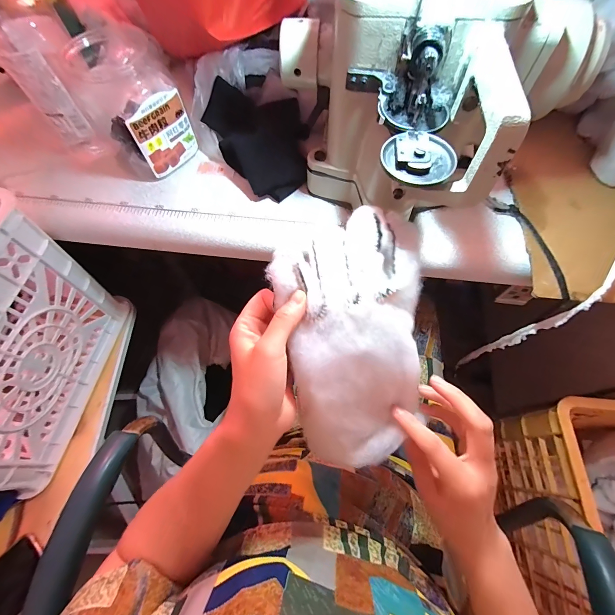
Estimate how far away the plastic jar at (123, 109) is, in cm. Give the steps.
Opposite edges: (89, 29), (179, 168)
Real span ≈ 21.8 cm
Apparent span = sqrt((179 - 89)^2 + (168 - 29)^2) = 166 px
Focal length ≈ 300 px
Distance = focal length * real span / apparent span = 300 * 21.8 / 166 = 39.4 cm
